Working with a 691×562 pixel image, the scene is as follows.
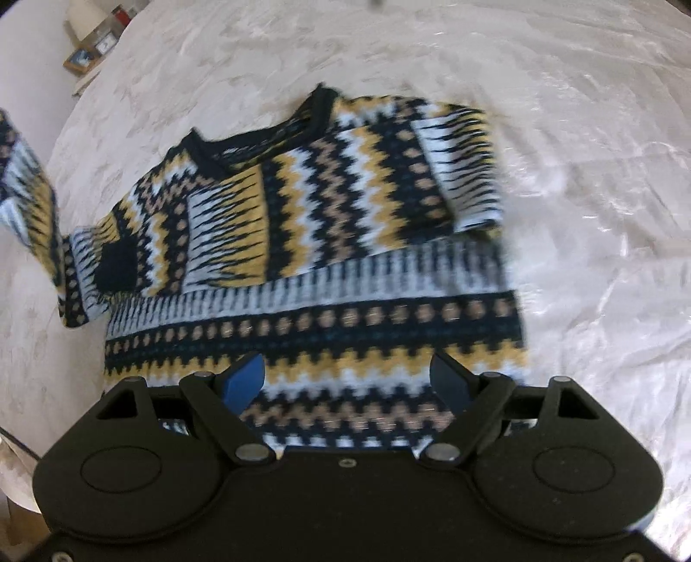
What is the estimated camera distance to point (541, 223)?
0.218 metres

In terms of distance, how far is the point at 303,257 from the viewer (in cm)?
26.0

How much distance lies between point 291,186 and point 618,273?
0.957 feet

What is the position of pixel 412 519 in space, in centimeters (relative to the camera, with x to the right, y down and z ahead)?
(0.9, 3.7, 4.0)

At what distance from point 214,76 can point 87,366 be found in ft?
1.491

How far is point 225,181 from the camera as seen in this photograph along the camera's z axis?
305mm

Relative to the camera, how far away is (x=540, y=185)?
0.225m

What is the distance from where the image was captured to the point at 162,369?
0.265 metres

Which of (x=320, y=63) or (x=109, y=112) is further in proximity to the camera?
(x=109, y=112)

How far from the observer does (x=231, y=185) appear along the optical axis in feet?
0.983

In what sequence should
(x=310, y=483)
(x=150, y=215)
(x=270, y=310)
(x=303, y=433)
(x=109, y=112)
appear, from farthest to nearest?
(x=109, y=112), (x=150, y=215), (x=270, y=310), (x=303, y=433), (x=310, y=483)

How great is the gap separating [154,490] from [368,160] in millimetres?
273

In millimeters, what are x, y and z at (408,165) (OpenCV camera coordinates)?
(48, -97, 258)

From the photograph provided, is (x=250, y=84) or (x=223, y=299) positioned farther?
(x=250, y=84)

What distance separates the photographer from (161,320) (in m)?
0.282

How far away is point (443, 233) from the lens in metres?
0.231

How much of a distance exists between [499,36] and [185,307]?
1.557ft
